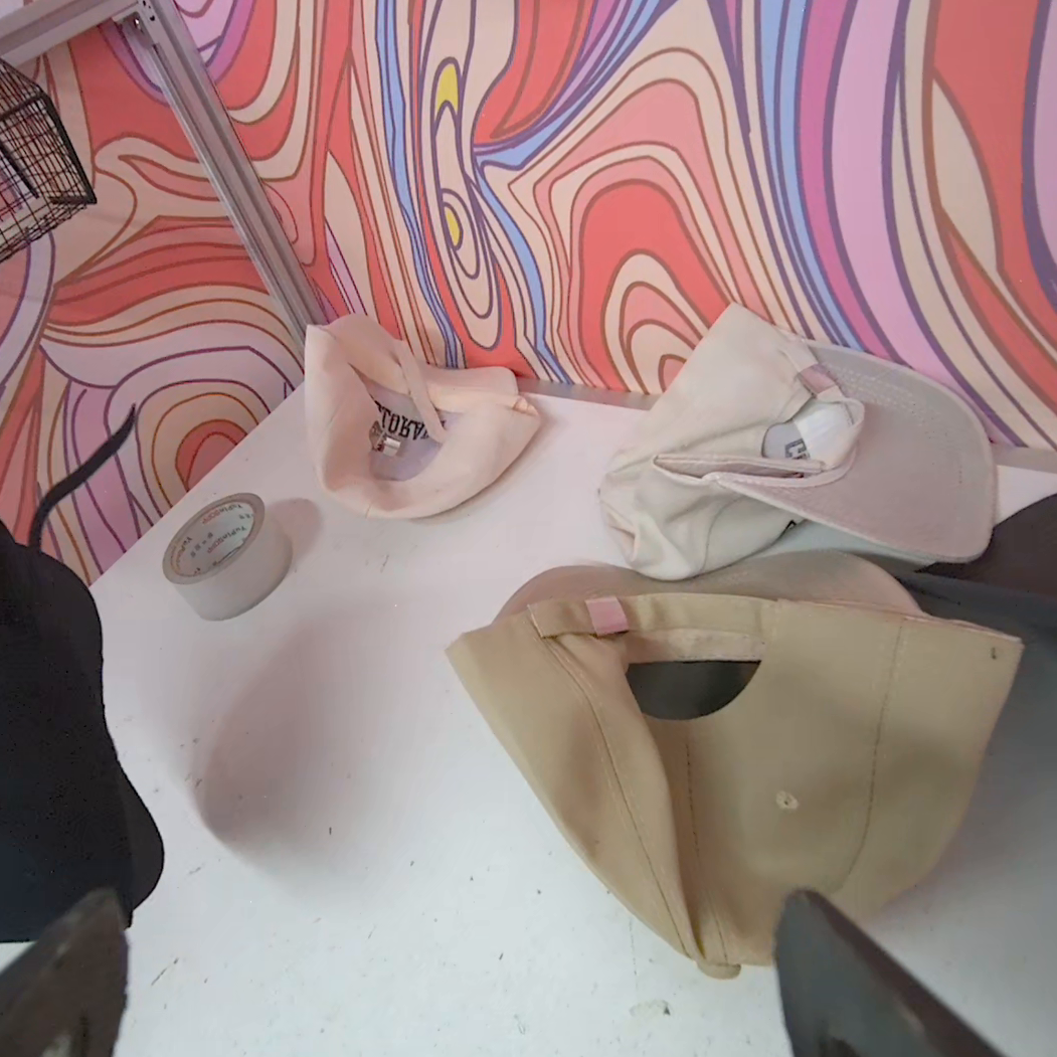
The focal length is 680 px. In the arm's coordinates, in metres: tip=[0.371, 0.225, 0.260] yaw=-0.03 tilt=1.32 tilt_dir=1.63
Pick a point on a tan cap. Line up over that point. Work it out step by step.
Tan cap: at (767, 799)
Going straight down, the gripper lands: below the image
Gap right in the image ≈ 0.074 m
Gap up in the image ≈ 0.113 m
Image right, in the arm's axes = (cos(yaw), sin(yaw)) = (cos(-0.03), sin(-0.03)) = (1.000, -0.030)
Image up, in the arm's axes = (-sin(yaw), cos(yaw)) = (0.030, 1.000)
Move = gap right * image right + gap up * image up = 0.074 * (1.000, -0.030) + 0.113 * (0.030, 1.000) = (0.077, 0.111) m
Goal = tip + move = (0.371, 0.225) + (0.077, 0.111) = (0.448, 0.336) m
Length of the move = sqrt(0.077^2 + 0.111^2) = 0.135 m
Lined up to begin with (within 0.02 m)? 0.135 >= 0.02, so no
